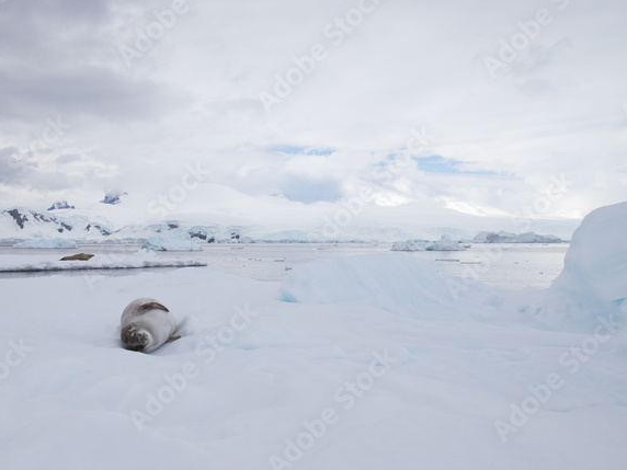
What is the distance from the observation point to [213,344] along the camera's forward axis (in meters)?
6.23

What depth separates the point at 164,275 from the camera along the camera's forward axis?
13105 millimetres

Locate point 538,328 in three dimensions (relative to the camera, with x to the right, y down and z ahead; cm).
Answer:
(406, 173, 930)

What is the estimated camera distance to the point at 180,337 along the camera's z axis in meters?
6.83

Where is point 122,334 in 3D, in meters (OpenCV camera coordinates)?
(-2.72, 1.41, 6.12)

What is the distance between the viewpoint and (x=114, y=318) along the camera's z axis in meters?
7.47

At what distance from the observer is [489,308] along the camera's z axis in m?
10.3

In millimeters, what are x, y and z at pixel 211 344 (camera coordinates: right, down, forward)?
(-1474, 1529, 6236)

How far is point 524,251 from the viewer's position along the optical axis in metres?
68.4

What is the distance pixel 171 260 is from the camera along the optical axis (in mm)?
39869

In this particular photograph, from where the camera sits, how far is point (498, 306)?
10.8 m

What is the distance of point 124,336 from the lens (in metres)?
6.02
